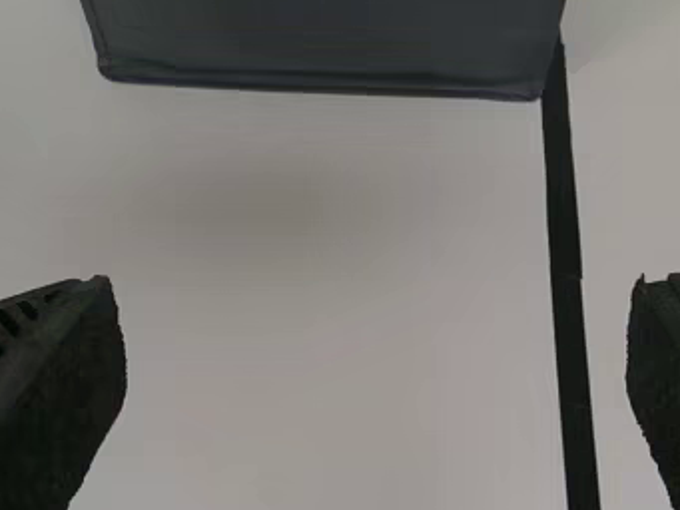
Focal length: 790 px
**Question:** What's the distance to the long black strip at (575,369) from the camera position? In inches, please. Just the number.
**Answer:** 17.2

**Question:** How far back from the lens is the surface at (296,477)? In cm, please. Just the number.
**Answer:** 42.0

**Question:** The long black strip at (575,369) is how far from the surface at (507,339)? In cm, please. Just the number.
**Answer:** 4.2

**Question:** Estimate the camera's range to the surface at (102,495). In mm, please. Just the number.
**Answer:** 421

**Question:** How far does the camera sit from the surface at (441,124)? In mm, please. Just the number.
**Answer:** 508

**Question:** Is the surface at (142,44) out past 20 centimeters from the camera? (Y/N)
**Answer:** Y.

